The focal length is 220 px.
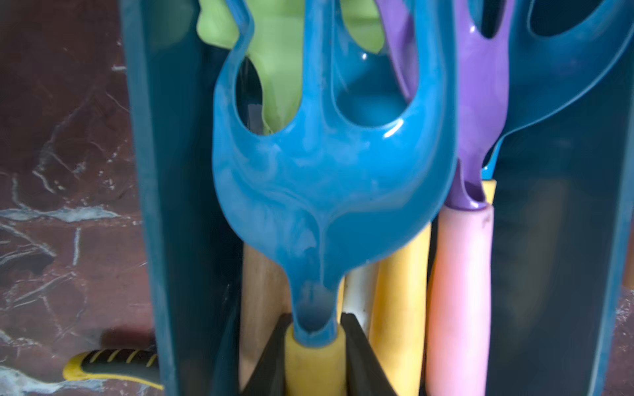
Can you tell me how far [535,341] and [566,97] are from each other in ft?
0.335

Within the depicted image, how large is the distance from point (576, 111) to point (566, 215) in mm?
39

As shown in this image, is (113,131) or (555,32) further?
(113,131)

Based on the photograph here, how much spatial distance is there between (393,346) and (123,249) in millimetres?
157

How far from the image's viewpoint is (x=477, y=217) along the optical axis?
8.0 centimetres

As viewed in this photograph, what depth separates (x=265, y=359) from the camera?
0.068m

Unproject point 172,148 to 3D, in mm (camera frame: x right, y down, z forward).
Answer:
(-46, -15, 71)

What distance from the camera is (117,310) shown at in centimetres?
13.7

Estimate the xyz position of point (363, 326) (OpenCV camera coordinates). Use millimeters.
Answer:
(23, 60, 111)

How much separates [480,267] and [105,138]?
0.639 feet

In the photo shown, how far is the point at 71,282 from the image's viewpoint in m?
0.133

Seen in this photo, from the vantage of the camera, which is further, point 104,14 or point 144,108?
point 104,14

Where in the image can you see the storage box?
(164, 172)

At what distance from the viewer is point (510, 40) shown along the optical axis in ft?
0.311

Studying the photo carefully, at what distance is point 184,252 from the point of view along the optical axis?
7.7 cm

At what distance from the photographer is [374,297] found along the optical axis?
10.1 cm

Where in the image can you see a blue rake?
(326, 178)

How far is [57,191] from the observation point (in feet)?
0.416

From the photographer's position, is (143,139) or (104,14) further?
(104,14)
